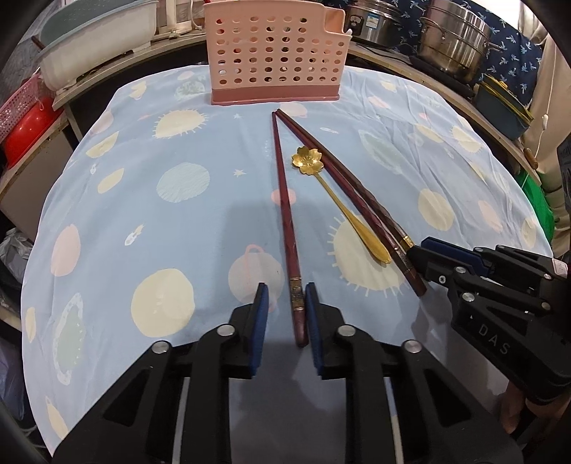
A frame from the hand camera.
* **range to the pink utensil holder at (274, 54):** 20cm
* **range to the gold spoon at (338, 203):** 17cm
* **range to point (365, 63):** 52cm
